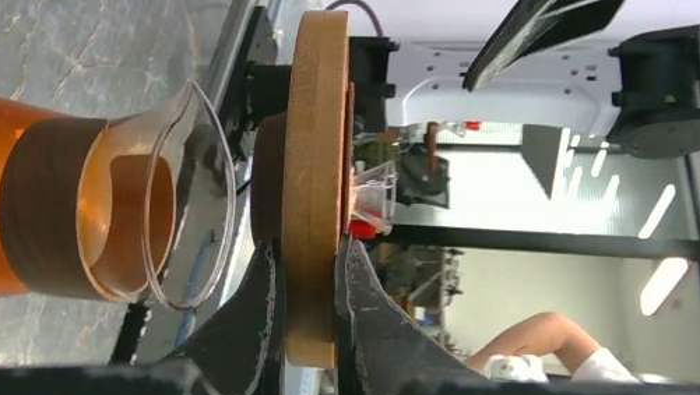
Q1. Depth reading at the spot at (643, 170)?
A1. Roughly 4.34 m.

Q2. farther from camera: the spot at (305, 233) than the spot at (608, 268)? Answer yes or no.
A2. no

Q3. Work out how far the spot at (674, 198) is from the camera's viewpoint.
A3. Depth: 4.29 m.

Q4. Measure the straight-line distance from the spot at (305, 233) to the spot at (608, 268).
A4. 4.48 m

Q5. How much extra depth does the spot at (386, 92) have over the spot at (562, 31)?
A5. Depth difference is 0.27 m.

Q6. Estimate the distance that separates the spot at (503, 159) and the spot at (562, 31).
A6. Approximately 4.37 m.

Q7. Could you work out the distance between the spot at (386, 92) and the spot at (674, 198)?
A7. About 4.36 m, straight-line.

